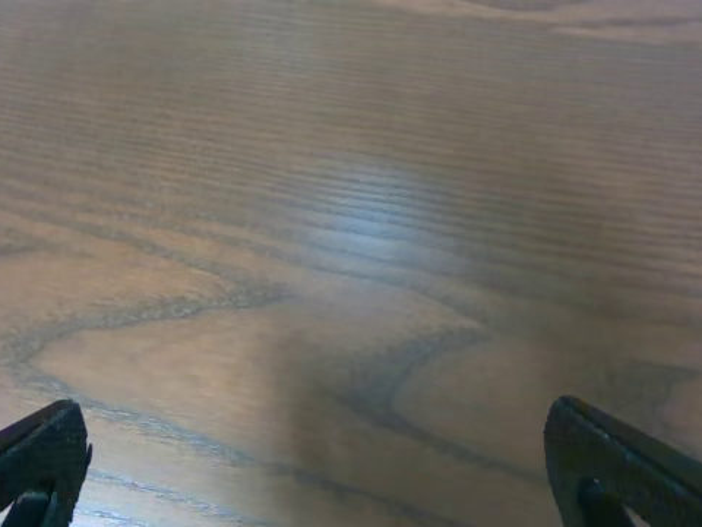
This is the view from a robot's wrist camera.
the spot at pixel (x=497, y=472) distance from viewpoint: 17.0 centimeters.
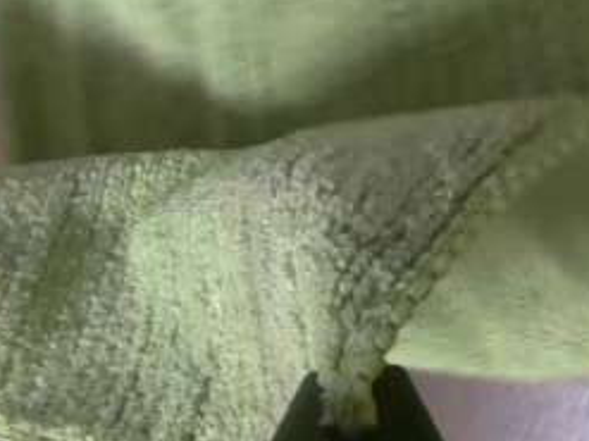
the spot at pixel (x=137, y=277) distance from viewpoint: 19.2 centimeters.
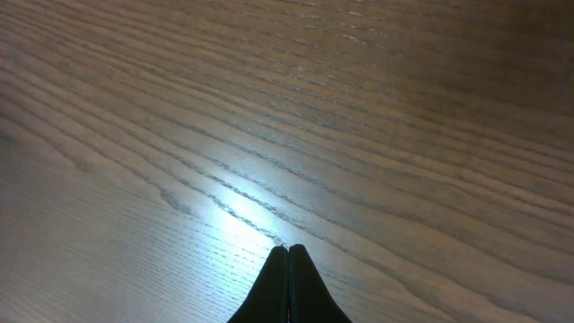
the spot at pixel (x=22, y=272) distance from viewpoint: 28.0 centimeters.
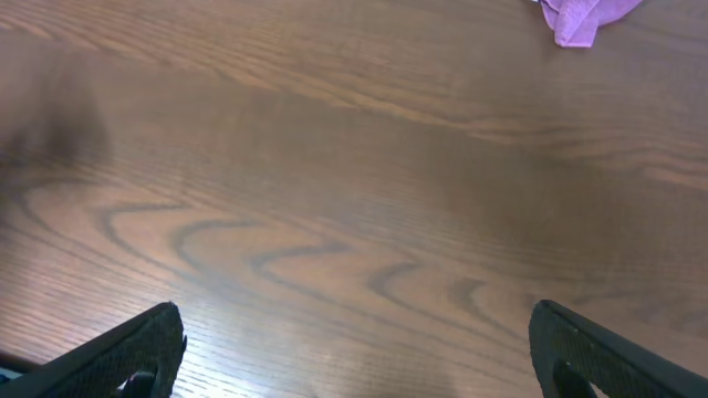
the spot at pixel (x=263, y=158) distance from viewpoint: 45.0 centimeters.
